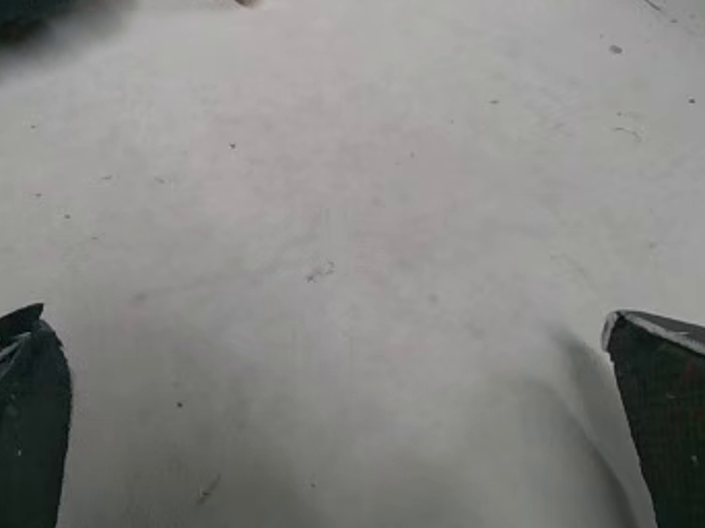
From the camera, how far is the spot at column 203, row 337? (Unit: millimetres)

113 mm

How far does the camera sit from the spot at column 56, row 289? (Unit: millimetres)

114 mm

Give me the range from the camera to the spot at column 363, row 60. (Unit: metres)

0.162 m

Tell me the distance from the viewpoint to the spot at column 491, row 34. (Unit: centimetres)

17.4 cm

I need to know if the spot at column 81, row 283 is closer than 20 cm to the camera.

Yes

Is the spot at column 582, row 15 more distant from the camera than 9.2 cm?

Yes

